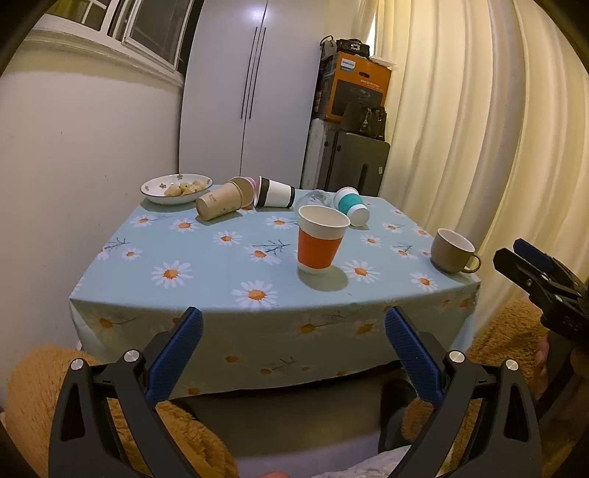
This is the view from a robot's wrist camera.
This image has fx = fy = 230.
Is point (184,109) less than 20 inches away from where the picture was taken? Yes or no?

No

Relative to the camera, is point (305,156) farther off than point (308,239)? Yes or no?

Yes

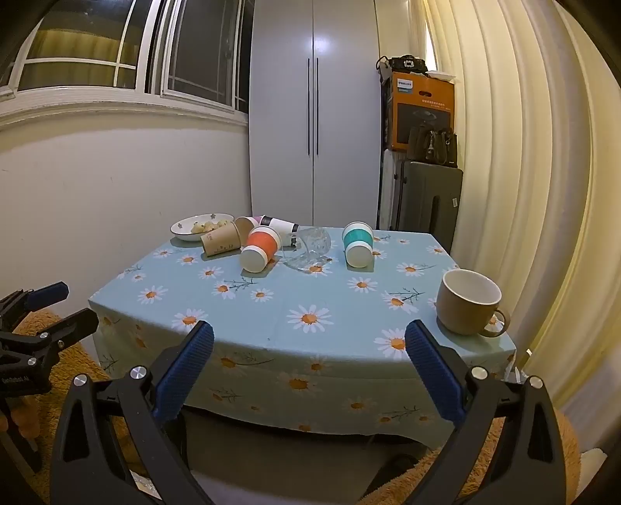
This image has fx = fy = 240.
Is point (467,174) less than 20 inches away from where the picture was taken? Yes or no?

No

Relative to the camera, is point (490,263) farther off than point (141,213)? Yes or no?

Yes

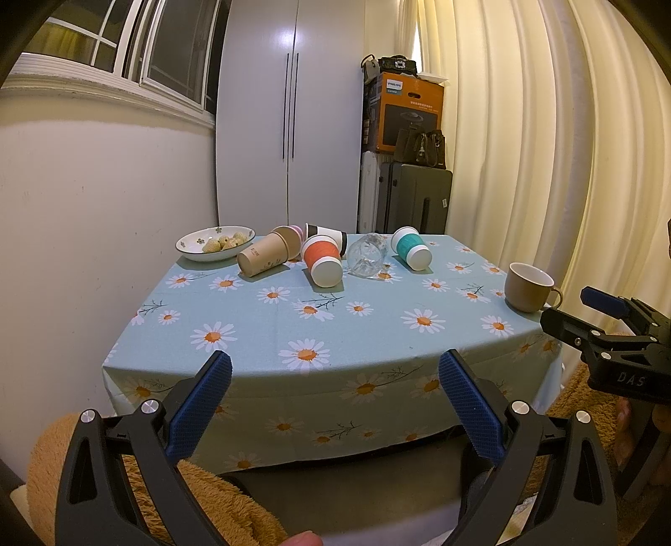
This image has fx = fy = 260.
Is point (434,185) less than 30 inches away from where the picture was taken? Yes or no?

No

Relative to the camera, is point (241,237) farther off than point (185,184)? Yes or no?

No

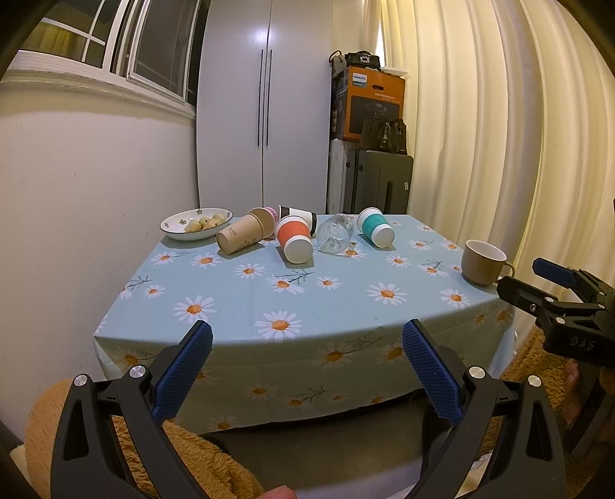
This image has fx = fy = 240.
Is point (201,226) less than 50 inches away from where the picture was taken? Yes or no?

Yes

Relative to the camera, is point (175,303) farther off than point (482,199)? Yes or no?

No

